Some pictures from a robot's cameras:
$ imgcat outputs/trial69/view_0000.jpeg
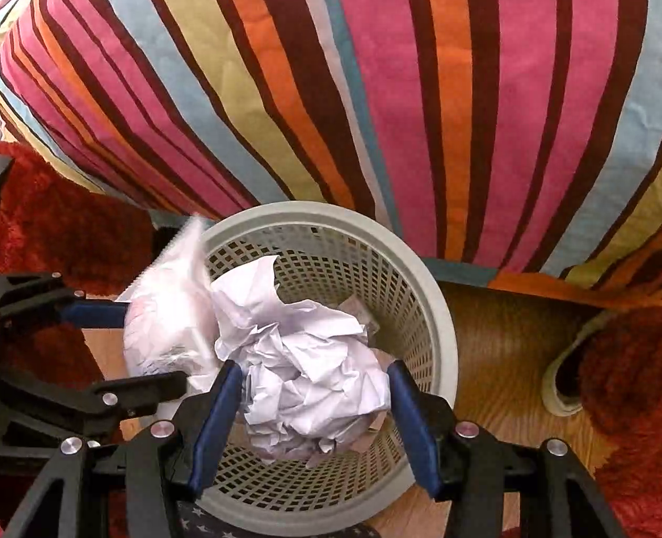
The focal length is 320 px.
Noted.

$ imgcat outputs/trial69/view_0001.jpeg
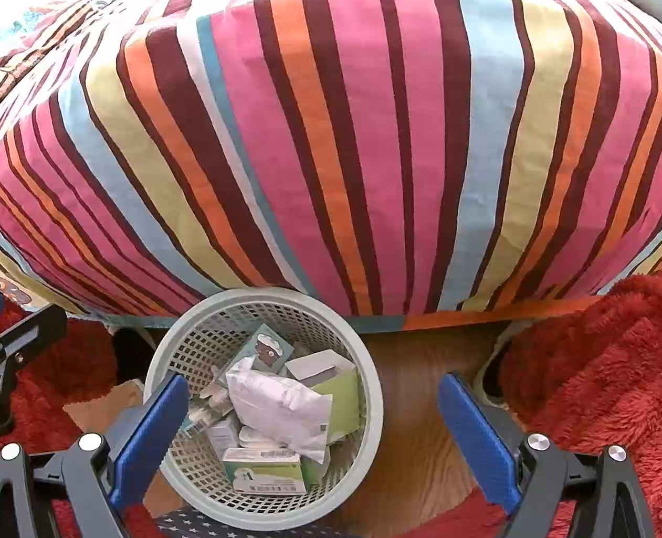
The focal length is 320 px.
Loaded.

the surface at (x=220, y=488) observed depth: 31.1 centimeters
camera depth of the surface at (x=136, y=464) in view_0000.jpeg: 5.2 centimeters
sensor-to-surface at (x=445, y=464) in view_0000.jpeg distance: 6.5 centimeters
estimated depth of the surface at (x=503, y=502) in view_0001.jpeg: 5.8 centimeters
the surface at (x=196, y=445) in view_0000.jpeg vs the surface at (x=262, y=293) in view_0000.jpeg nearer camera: the surface at (x=196, y=445) in view_0000.jpeg
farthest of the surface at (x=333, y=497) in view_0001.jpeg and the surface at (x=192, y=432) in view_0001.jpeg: the surface at (x=192, y=432) in view_0001.jpeg
